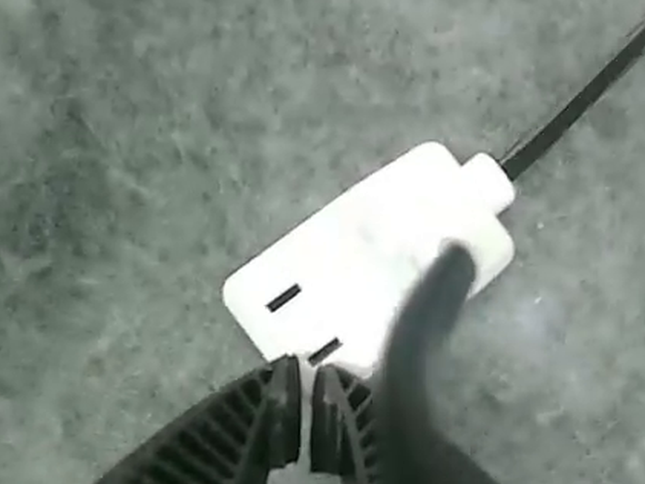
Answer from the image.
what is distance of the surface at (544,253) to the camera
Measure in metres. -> 0.156 m
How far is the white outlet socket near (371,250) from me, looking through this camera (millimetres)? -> 144 mm
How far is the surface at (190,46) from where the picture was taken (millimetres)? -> 153 mm
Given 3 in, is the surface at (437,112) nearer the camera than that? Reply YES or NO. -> NO
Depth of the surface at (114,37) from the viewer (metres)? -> 0.151 m
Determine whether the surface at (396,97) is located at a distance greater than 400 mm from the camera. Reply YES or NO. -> NO
